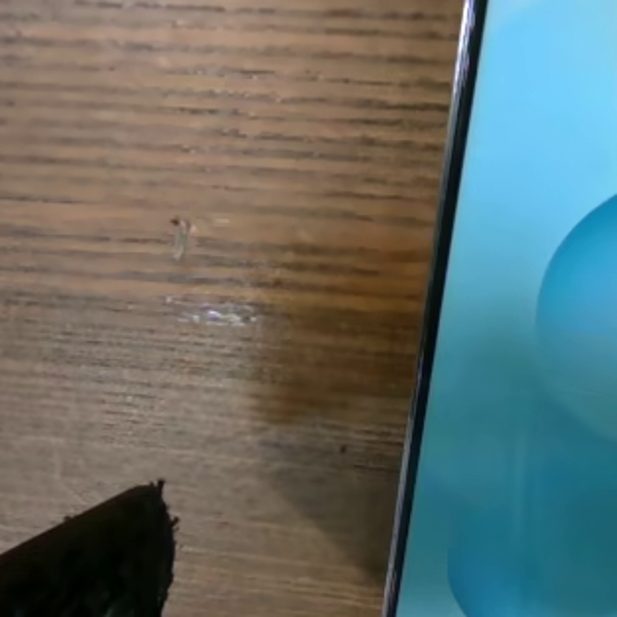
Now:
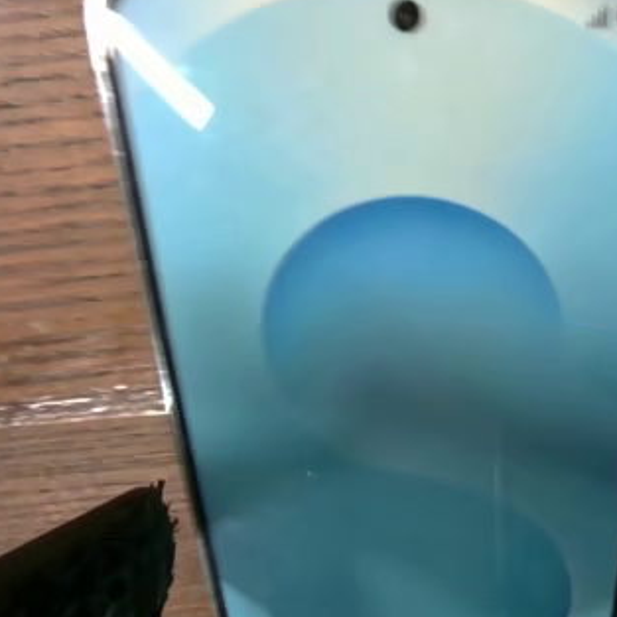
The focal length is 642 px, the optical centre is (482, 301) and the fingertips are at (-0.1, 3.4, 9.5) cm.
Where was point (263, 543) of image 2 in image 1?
[464, 499]
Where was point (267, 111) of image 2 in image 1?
out of view
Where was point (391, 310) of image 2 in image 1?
out of view
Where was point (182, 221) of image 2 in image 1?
[496, 164]
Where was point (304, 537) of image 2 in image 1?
[507, 503]
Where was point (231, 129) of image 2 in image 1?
[576, 78]
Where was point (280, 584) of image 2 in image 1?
[469, 546]
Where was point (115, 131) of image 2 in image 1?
[463, 64]
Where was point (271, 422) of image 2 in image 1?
[512, 384]
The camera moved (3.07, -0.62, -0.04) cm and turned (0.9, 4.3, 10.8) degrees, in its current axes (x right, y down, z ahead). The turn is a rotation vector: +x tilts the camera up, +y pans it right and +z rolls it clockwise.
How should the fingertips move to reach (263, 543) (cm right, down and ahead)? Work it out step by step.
In image 1: (464, 499)
Lens distortion: small
Without the rotation = (464, 499) rotated by (-0.9, -4.3, -10.8) degrees = (454, 515)
Shift in x = 454 - 263 = 191 px
Pixels from centre = 454 - 482 = -28 px
Depth = (focal length * move right - pixels from centre * move ahead) / shift = (642 * 3.07 - (-28) * (-0.04)) / 191 = (1970.94 - 1.12) / 191 = 1969.82 / 191 = 10.3 cm
Right of the camera = (x - centre x) * depth / focal length = (263 - 482) * 10.3 / 642 = -3.5 cm
Down from the camera = (y - centre y) * depth / focal length = (543 - 301) * 10.3 / 642 = 3.9 cm
From the fingertips = (right, down, depth) - fingertips = (-3.5, 3.9, 10.3) - (-0.1, 3.4, 9.5) = (-3.4, 0.5, 0.8) cm
Between the fingers? maybe
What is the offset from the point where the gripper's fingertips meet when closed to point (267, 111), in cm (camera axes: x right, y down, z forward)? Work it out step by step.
In image 1: out of view, so can't triangulate
Depth by eye ≈ 7.5 cm
Right of the camera = (x - centre x) * depth / focal length = (267 - 482) * 7.5 / 642 = -2.5 cm
Down from the camera = (y - centre y) * depth / focal length = (111 - 301) * 7.5 / 642 = -2.2 cm
From the fingertips = (right, down, depth) - fingertips = (-2.5, -2.2, 7.5) - (-0.1, 3.4, 9.5) = (-2.4, -5.6, -2.0) cm
Between the fingers? no
